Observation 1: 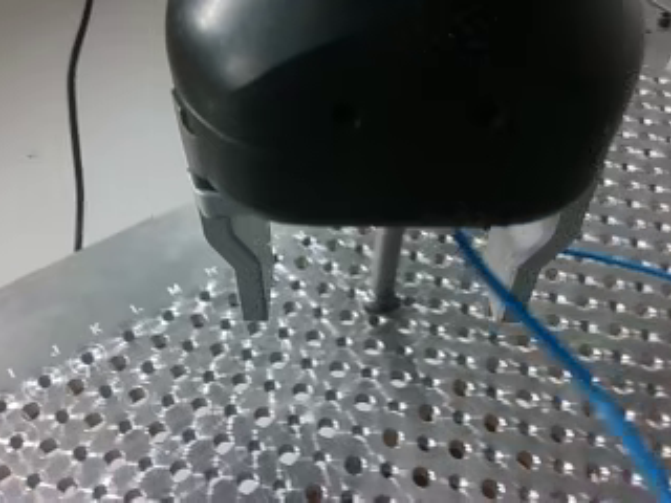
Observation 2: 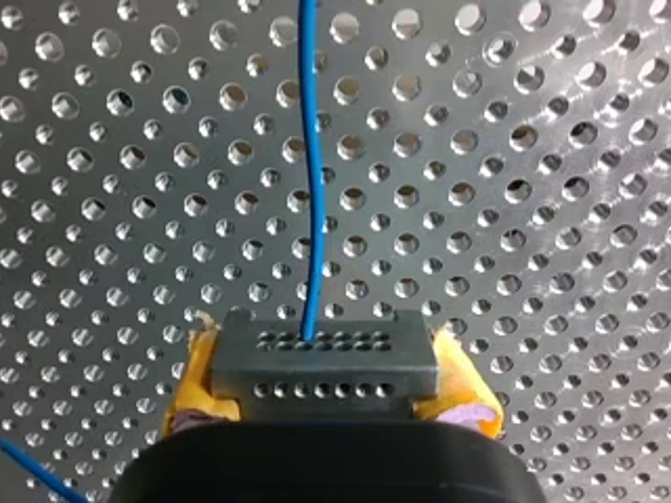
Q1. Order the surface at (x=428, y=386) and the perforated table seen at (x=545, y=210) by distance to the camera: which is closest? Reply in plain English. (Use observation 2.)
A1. The surface at (x=428, y=386) is nearer.

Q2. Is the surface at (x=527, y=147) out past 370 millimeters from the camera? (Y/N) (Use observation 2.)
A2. N.

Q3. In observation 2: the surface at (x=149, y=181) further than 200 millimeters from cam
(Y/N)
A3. Y.

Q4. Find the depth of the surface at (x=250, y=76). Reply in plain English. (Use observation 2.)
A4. Close to 217 millimeters.

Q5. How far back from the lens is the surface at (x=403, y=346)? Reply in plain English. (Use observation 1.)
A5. The surface at (x=403, y=346) sits about 298 millimeters away.

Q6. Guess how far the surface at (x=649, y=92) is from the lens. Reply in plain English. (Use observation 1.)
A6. 409 millimeters or so.

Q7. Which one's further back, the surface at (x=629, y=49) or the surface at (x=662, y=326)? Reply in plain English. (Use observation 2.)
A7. It's the surface at (x=662, y=326).

